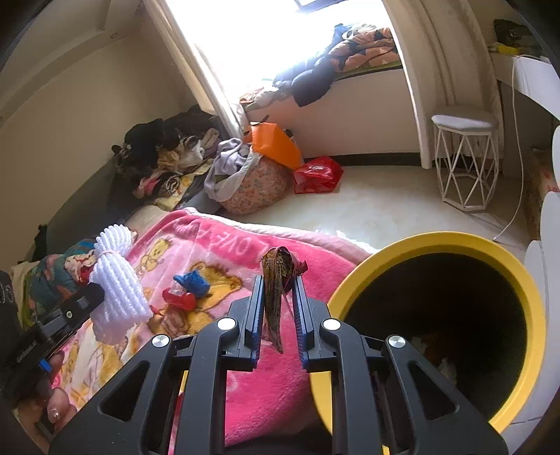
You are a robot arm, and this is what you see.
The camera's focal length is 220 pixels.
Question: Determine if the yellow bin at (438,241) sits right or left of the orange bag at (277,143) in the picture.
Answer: right

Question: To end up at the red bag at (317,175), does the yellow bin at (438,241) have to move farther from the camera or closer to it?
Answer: farther

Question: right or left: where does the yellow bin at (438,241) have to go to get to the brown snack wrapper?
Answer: left

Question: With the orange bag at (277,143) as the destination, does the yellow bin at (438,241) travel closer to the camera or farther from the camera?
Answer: farther

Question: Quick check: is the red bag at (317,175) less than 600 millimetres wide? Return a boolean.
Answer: true

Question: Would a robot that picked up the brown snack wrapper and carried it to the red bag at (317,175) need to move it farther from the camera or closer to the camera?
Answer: farther

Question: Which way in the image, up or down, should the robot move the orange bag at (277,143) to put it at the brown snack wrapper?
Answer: down

